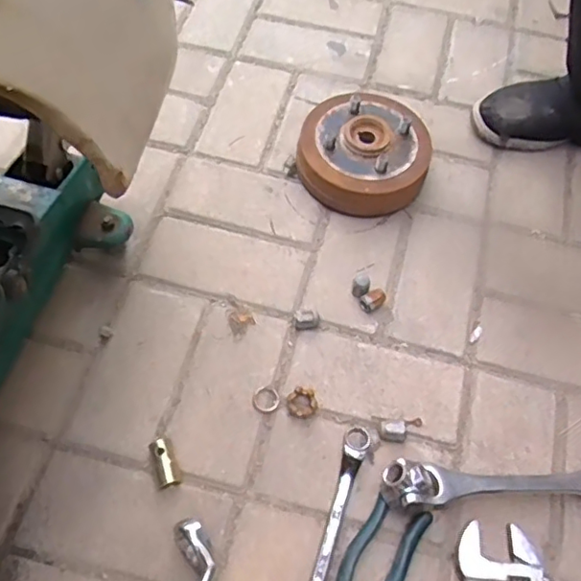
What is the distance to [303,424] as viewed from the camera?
0.615 meters

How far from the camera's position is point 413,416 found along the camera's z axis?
0.624 m

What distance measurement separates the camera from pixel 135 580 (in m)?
0.537

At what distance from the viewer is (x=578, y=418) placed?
62.9 centimetres

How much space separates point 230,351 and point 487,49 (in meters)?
0.606

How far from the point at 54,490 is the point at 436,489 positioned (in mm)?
368

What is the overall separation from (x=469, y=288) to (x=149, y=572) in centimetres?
45.8

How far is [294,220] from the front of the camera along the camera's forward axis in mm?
735

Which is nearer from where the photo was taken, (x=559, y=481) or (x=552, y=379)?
(x=559, y=481)

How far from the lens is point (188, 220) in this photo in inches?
28.73

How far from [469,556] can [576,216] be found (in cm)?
43.2

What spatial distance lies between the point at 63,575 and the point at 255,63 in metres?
0.690

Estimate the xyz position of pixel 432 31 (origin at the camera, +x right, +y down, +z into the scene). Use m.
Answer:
(0.216, -0.393, 0.900)

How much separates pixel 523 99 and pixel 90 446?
668 millimetres

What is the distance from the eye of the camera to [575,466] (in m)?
0.606

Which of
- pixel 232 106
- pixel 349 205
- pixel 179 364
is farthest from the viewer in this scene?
pixel 232 106

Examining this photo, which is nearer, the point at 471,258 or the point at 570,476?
the point at 570,476

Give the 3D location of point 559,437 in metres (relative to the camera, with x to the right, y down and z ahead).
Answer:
(0.280, 0.153, 0.619)

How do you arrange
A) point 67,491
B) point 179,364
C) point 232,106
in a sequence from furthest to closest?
point 232,106 → point 179,364 → point 67,491

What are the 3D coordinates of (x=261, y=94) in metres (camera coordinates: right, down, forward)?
(-0.041, -0.276, 0.837)

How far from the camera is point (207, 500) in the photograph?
0.577 metres

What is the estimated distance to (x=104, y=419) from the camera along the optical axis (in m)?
0.607

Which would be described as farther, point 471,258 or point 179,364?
point 471,258
